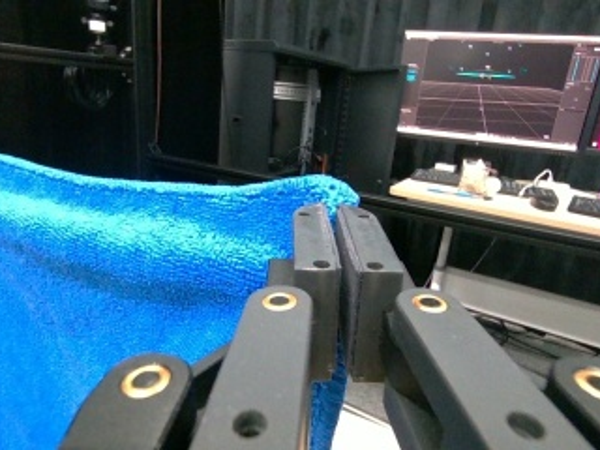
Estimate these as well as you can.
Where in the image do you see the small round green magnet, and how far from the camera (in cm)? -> Small round green magnet not found
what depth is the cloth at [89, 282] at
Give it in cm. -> 19.6
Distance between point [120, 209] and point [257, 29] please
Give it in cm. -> 225.2
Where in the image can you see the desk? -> [548, 218]
